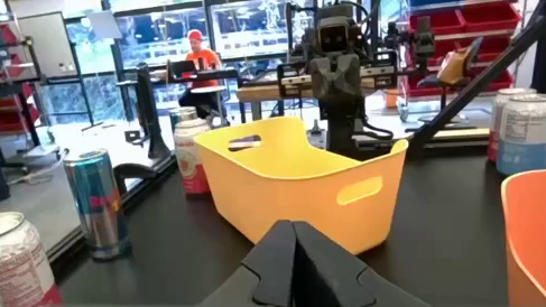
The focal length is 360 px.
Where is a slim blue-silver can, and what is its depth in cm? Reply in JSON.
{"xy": [98, 199], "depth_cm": 44.5}
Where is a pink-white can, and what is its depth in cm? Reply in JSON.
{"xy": [0, 268], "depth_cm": 27.5}
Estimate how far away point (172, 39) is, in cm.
394.6
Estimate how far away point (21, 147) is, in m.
3.839
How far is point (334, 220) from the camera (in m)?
0.367
